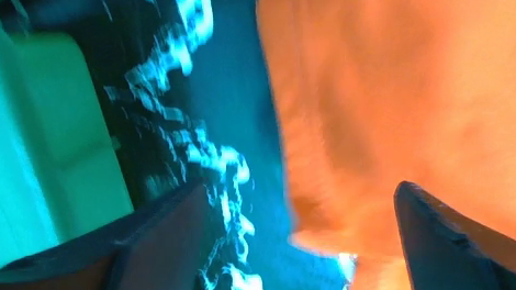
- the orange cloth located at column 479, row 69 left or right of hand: Right
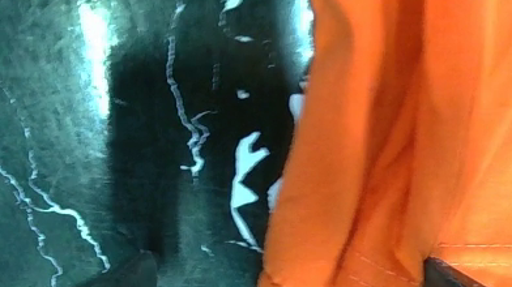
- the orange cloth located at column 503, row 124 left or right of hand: Right
